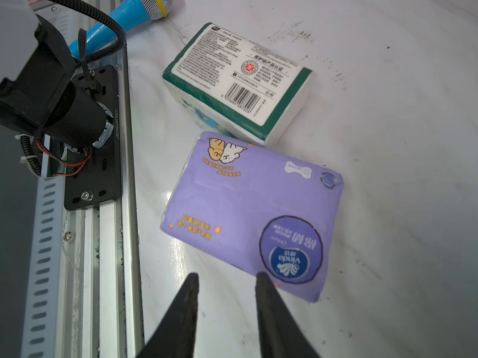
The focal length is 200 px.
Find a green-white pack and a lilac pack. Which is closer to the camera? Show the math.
Green-white pack: pixel (238, 80), depth ~ 20.0 cm
Lilac pack: pixel (253, 204), depth ~ 16.3 cm
Compare the depths: 16.3 < 20.0
Closer: lilac pack
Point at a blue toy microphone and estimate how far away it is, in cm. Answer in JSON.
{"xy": [131, 12], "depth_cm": 29.8}
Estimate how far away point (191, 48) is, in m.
0.222
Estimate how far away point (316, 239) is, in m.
0.149
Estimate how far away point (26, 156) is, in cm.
27.9
